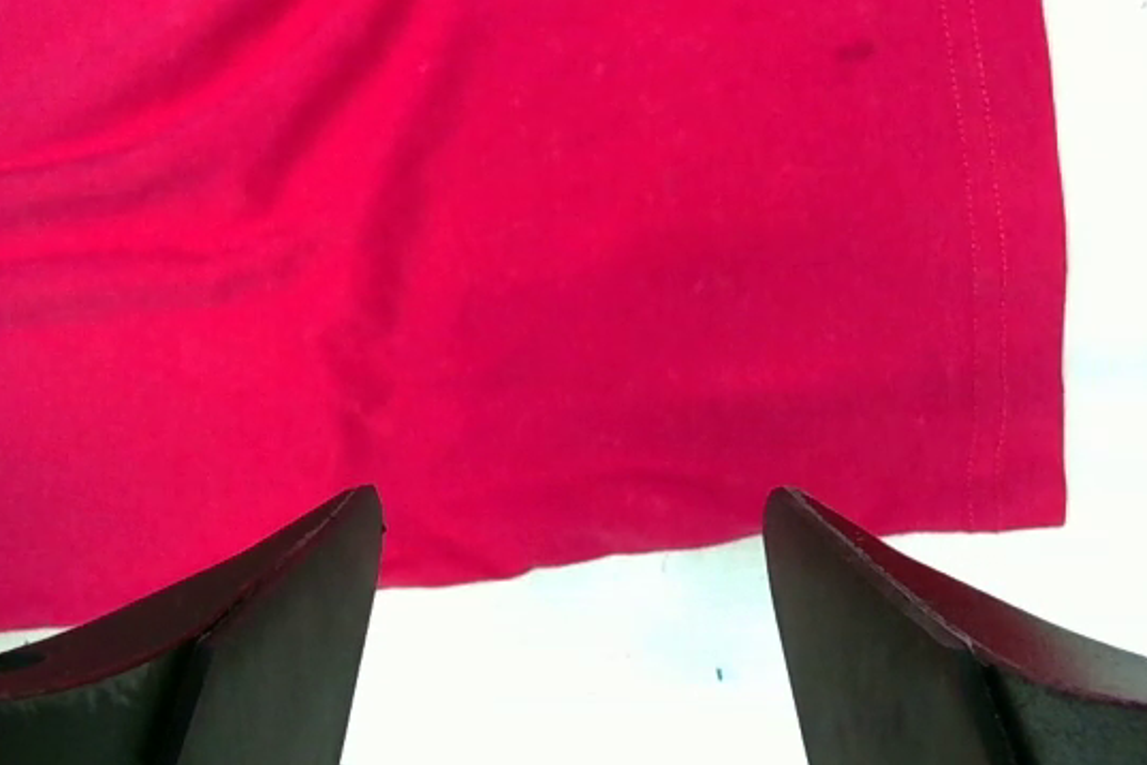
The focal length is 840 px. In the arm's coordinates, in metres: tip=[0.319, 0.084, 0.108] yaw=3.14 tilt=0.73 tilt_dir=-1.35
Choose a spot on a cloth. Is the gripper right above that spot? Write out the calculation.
Cloth: pixel (573, 212)
Spot straight below the gripper: (638, 413)
Offset right in the picture ≈ -0.018 m
Offset up in the picture ≈ 0.057 m
Picture right, in the arm's axes = (cos(yaw), sin(yaw)) = (cos(3.14), sin(3.14)) = (-1.000, 0.002)
Picture up, in the arm's axes = (-sin(yaw), cos(yaw)) = (-0.002, -1.000)
Move = offset right × picture right + offset up × picture up = -0.018 × (-1.000, 0.002) + 0.057 × (-0.002, -1.000) = (0.018, -0.057) m
Target = tip + move = (0.319, 0.084) + (0.018, -0.057) = (0.337, 0.027) m
Distance to move = √(0.018² + (-0.057)²) = 0.060 m
Lined up (within 0.02 m)? 0.060 ≥ 0.02, so no
